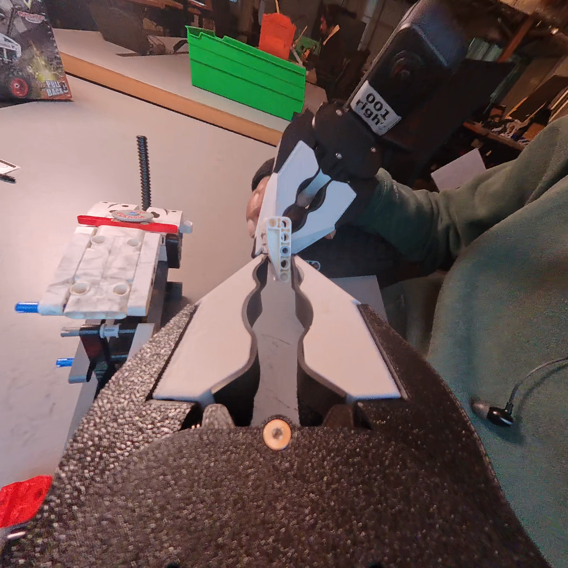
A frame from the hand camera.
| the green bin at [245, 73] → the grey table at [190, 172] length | 38.2cm |
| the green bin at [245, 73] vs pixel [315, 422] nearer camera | pixel [315, 422] |
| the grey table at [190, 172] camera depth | 38.0cm |
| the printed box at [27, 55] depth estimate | 35.7cm |
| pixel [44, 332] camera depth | 17.0cm |
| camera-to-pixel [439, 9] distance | 13.2cm |
